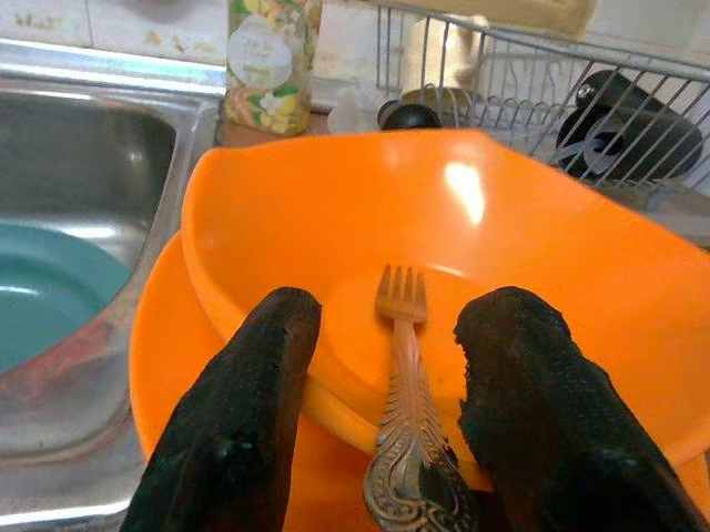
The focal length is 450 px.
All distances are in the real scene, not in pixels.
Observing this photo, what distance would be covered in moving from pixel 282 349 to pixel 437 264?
0.587 feet

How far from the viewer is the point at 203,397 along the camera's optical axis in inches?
2.58

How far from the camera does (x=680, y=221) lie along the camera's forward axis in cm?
37.6

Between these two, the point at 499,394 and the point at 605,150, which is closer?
the point at 499,394

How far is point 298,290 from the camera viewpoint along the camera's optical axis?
9.7cm

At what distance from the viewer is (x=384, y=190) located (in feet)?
0.787

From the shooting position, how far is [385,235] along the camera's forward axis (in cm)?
24.2

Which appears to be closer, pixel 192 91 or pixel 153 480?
pixel 153 480

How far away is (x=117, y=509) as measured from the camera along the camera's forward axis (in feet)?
0.412

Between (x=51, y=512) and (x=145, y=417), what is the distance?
1.24 inches

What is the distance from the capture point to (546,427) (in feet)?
0.211

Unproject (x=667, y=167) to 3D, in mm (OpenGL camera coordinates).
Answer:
(279, 85, -396)

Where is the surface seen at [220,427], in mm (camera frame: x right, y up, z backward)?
(-18, -22, -59)

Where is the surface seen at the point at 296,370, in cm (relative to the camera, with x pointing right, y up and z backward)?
(-1.0, -1.9, -8.0)

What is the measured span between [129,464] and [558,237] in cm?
21.2

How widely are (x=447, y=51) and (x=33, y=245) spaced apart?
40.3cm

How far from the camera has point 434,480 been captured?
0.080 m

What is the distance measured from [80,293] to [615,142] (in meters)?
0.457

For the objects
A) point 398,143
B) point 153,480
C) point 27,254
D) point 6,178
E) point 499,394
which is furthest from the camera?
point 6,178

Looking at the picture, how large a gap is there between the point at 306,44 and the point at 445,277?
271 mm

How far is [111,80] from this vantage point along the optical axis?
0.454 metres

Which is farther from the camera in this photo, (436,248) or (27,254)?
(27,254)

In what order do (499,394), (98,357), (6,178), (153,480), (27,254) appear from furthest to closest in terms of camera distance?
(6,178)
(27,254)
(98,357)
(499,394)
(153,480)
